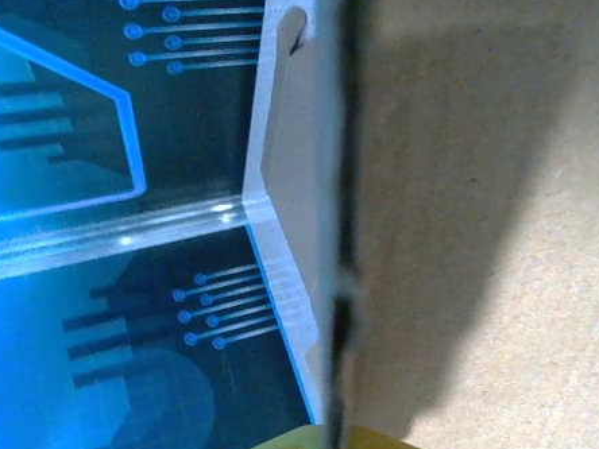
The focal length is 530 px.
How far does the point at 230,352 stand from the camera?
802mm

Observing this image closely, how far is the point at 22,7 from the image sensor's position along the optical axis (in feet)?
1.637

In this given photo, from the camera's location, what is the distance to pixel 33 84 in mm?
576

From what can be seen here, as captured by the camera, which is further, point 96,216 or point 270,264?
point 96,216

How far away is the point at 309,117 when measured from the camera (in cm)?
44.4

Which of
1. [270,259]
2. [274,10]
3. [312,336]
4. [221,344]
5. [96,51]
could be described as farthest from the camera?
[221,344]

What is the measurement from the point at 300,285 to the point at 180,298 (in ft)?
0.914

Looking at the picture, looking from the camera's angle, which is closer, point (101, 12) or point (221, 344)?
point (101, 12)

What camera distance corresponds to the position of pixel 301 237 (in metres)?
0.534

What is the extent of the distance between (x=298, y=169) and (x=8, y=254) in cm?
53.9

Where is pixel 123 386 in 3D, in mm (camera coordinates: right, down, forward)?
(-252, 233, 756)

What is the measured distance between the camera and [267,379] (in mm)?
790

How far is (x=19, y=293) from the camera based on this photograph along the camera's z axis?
79.8 centimetres

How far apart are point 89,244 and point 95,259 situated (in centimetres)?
2.5

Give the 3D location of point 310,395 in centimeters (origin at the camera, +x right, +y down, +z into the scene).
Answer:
(1.6, 23.3, 70.6)

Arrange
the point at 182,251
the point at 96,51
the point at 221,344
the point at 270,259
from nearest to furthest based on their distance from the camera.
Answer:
the point at 96,51
the point at 270,259
the point at 221,344
the point at 182,251

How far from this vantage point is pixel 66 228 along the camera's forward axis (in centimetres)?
82.3

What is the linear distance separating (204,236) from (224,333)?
0.562 feet

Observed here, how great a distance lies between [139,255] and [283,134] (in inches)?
17.23

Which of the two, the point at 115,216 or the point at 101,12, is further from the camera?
the point at 115,216

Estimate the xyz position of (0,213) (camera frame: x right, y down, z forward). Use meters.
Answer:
(-0.409, -0.014, 0.745)

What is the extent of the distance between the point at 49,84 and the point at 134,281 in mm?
346

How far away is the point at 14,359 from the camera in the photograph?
753mm
